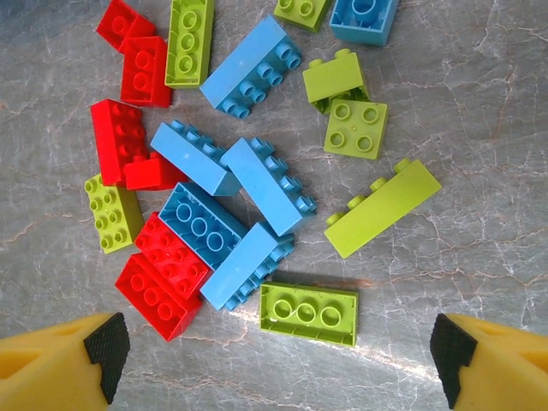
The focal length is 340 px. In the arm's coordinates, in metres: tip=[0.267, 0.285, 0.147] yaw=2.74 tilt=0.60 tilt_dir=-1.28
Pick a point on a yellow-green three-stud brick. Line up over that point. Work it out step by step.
Yellow-green three-stud brick: at (115, 207)
Where the gripper would land: (360, 258)
Gap right in the image ≈ -0.188 m
Gap up in the image ≈ 0.031 m
Image right, in the arm's axes = (cos(yaw), sin(yaw)) = (cos(2.74), sin(2.74)) = (-0.920, 0.391)
Image up, in the arm's axes = (-sin(yaw), cos(yaw)) = (-0.391, -0.920)
Move = gap right * image right + gap up * image up = -0.188 * (-0.920, 0.391) + 0.031 * (-0.391, -0.920) = (0.161, -0.102) m
Target = tip + move = (0.267, 0.285) + (0.161, -0.102) = (0.428, 0.183) m
Distance to move = sqrt(0.161^2 + (-0.102)^2) = 0.191 m
Lined up to begin with (within 0.02 m)? 0.191 >= 0.02, so no
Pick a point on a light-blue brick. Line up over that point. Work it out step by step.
Light-blue brick: at (255, 257)
Where the gripper would land: (360, 258)
Gap right in the image ≈ -0.058 m
Gap up in the image ≈ 0.001 m
Image right, in the arm's axes = (cos(yaw), sin(yaw)) = (cos(2.74), sin(2.74)) = (-0.920, 0.391)
Image up, in the arm's axes = (-sin(yaw), cos(yaw)) = (-0.391, -0.920)
Move = gap right * image right + gap up * image up = -0.058 * (-0.920, 0.391) + 0.001 * (-0.391, -0.920) = (0.053, -0.024) m
Target = tip + move = (0.267, 0.285) + (0.053, -0.024) = (0.320, 0.261) m
Distance to move = sqrt(0.053^2 + (-0.024)^2) = 0.058 m
Lined up to begin with (within 0.02 m)? 0.058 >= 0.02, so no
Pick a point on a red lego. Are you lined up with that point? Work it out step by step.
Red lego: at (118, 128)
Where the gripper would land: (360, 258)
Gap right in the image ≈ -0.173 m
Gap up in the image ≈ 0.091 m
Image right, in the arm's axes = (cos(yaw), sin(yaw)) = (cos(2.74), sin(2.74)) = (-0.920, 0.391)
Image up, in the arm's axes = (-sin(yaw), cos(yaw)) = (-0.391, -0.920)
Move = gap right * image right + gap up * image up = -0.173 * (-0.920, 0.391) + 0.091 * (-0.391, -0.920) = (0.124, -0.151) m
Target = tip + move = (0.267, 0.285) + (0.124, -0.151) = (0.391, 0.134) m
Distance to move = sqrt(0.124^2 + (-0.151)^2) = 0.195 m
Lined up (within 0.02 m)? 0.195 >= 0.02, so no
